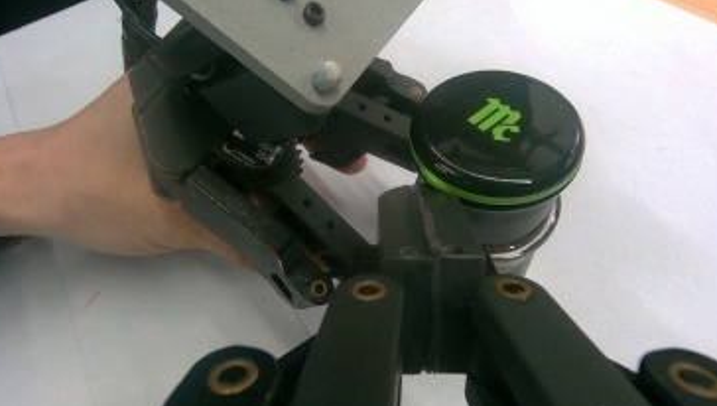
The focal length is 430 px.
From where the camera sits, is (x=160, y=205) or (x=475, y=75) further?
(x=160, y=205)

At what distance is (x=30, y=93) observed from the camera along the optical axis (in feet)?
1.017

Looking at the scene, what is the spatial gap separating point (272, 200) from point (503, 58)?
0.648 ft

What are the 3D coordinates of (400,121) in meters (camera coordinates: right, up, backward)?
(0.016, 0.030, -0.155)

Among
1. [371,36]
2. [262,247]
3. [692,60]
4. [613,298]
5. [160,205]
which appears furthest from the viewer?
[692,60]

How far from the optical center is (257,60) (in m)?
0.076

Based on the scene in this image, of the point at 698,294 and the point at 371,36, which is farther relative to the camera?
the point at 698,294

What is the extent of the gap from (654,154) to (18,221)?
0.923ft

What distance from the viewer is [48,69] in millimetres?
322

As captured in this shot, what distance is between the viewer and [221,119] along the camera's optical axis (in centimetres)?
12.0

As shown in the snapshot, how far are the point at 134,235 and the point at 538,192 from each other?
5.58 inches

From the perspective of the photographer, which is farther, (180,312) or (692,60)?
(692,60)

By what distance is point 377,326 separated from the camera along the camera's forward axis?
6.1 centimetres

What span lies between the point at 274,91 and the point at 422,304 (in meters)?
0.056

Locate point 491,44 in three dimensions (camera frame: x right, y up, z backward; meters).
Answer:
(0.086, 0.102, -0.270)

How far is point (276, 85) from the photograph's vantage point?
8.0cm

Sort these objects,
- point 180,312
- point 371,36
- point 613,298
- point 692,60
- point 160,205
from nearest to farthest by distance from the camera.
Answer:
point 371,36
point 160,205
point 613,298
point 180,312
point 692,60

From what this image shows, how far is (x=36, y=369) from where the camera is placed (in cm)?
20.1

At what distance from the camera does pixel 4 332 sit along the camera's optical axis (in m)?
0.213

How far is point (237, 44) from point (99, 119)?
0.108 m

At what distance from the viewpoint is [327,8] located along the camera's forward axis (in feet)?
0.281

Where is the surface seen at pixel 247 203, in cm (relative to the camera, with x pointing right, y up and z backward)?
(-3.1, 0.0, -11.9)

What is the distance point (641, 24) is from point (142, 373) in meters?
0.337
